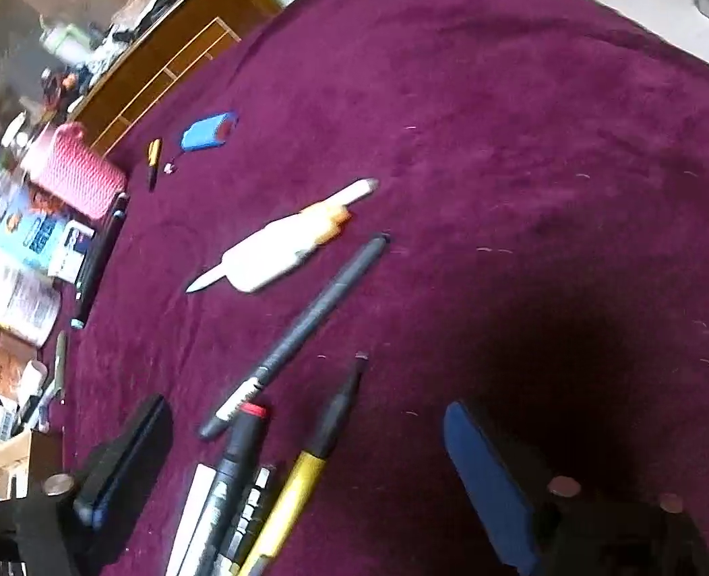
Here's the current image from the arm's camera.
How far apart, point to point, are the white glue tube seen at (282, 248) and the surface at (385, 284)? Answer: roughly 59 mm
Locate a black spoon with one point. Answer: not in view
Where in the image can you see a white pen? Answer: (180, 551)
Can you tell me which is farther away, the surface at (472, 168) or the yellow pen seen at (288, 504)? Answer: the surface at (472, 168)
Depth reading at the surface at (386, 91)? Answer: roughly 263 mm
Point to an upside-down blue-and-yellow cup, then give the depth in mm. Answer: not in frame
